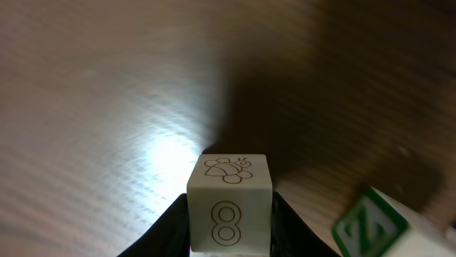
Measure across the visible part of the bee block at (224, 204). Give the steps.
Real size ≈ 2.9 cm
Opposite edges: (188, 204), (271, 204)
Size in the image = 271 − 188 = 83 px
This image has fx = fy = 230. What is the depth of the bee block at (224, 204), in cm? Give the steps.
Depth = focal length × real size / size in the image = 230 × 2.9 / 83 = 8.0 cm
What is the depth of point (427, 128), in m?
0.098
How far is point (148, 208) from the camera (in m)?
0.117
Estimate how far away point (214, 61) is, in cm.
9.7
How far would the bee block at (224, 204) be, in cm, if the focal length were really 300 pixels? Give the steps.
Depth = focal length × real size / size in the image = 300 × 2.9 / 83 = 10.5 cm
